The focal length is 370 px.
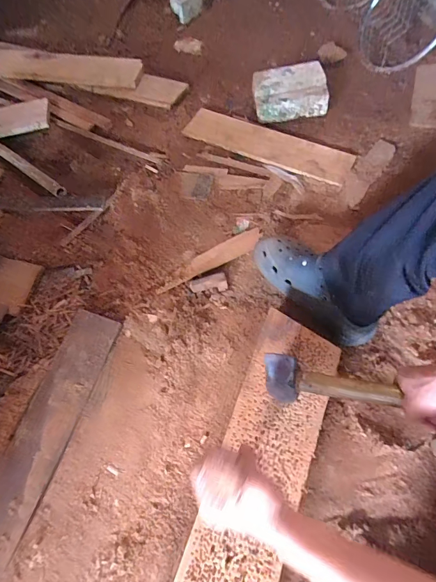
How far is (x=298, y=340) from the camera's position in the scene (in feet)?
1.893

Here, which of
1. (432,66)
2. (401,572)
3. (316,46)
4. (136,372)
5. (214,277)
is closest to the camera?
(401,572)

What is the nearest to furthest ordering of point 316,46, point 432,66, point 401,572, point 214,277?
point 401,572
point 214,277
point 432,66
point 316,46

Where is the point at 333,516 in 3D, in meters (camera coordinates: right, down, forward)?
(0.169, 0.331, 0.536)

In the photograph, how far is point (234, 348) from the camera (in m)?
0.656

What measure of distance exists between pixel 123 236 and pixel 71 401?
362mm

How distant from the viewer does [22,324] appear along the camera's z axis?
701 millimetres

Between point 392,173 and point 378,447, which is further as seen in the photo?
point 392,173

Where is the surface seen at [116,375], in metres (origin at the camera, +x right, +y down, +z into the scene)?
(-0.177, 0.147, 0.638)

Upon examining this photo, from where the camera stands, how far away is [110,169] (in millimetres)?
926

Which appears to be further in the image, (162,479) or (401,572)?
(162,479)

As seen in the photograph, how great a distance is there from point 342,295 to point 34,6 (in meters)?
1.332

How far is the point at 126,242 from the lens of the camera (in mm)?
793

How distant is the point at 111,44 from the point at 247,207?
785 mm

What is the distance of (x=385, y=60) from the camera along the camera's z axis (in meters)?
0.961

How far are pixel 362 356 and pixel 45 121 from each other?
934mm

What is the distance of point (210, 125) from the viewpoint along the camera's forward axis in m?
0.919

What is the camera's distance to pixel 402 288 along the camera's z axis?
549 millimetres

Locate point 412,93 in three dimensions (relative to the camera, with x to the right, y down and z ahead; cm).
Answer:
(48.6, -49.4, 91.5)

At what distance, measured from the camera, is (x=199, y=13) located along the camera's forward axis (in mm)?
1226

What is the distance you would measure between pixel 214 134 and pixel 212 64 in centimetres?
29.9

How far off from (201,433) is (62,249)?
488 mm

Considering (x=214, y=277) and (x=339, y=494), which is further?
(x=214, y=277)
